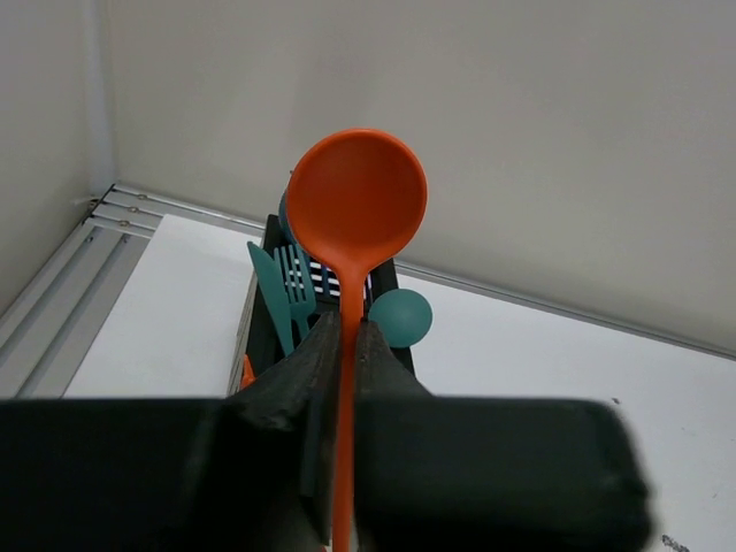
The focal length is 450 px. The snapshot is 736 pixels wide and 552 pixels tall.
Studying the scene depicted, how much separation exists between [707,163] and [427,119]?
36.4 cm

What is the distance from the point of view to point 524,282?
0.683m

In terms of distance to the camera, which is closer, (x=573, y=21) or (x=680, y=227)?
(x=573, y=21)

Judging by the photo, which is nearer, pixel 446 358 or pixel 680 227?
pixel 446 358

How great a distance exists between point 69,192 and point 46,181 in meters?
0.055

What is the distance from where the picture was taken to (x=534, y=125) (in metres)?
0.525

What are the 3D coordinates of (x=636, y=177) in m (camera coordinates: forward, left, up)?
(0.572, -0.343, 0.131)

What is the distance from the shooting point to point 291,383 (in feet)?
0.297

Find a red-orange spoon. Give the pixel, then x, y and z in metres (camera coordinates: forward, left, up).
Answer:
[357, 200], at (0.135, 0.003, 0.024)

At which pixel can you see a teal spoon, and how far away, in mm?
(400, 319), 295 mm

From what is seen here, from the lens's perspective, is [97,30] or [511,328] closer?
[97,30]

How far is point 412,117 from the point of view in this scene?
0.517 metres

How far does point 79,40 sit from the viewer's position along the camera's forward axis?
1.418 ft

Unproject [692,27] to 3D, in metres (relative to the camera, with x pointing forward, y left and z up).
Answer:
(0.461, -0.335, 0.261)

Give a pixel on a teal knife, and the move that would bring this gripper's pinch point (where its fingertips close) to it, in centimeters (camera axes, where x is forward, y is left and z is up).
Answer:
(269, 293), offset (11.1, 5.1, 0.9)

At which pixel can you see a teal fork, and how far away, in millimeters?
(296, 286), 286 millimeters

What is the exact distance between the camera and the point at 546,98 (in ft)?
1.654

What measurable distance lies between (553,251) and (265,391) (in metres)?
0.633

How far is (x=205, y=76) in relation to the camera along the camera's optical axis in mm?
484

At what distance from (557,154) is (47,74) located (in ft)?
1.758

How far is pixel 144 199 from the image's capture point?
0.551m
